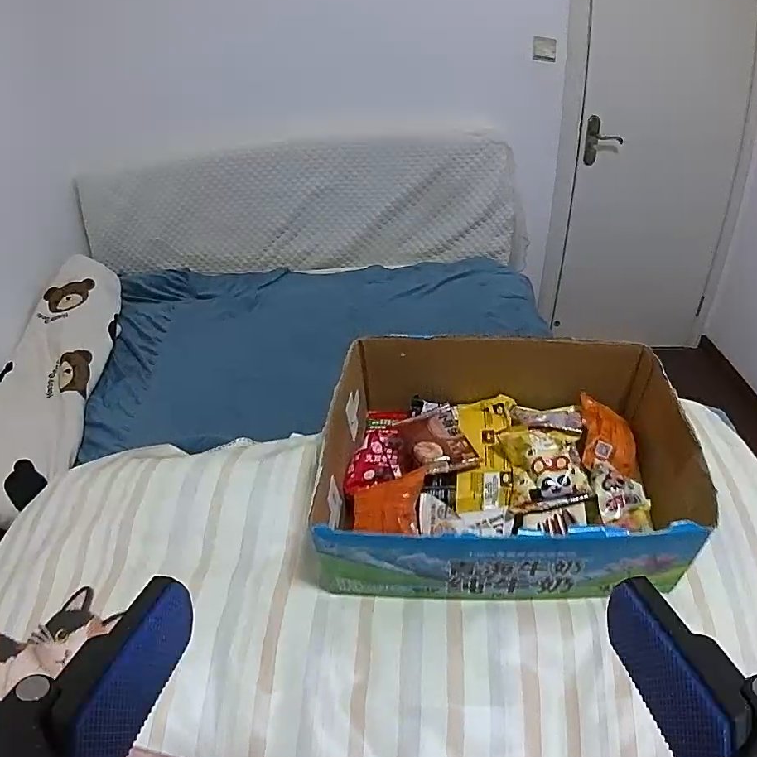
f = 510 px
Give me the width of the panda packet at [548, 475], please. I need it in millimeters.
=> approx. 66 mm
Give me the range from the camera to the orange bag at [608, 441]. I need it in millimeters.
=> approx. 505 mm
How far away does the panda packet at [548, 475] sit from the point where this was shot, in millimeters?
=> approx. 459 mm
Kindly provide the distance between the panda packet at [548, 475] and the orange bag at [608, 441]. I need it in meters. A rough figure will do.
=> approx. 0.10 m
